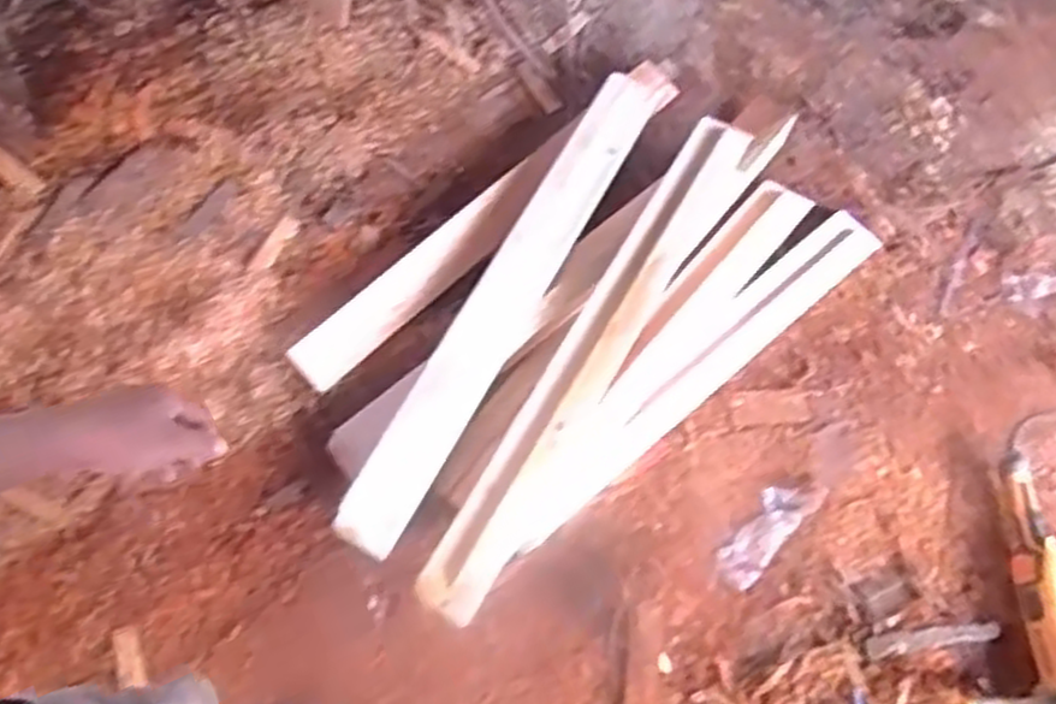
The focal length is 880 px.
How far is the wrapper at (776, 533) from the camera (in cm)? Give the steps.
Edges: (810, 487), (728, 587)
Physical size ~ 20.1 cm
Size in the image = sqrt((810 - 728)**2 + (587 - 487)**2) = 129 px
Distance = focal length * physical size / size in the image = 880 * 20.1 / 129 = 137.1 cm
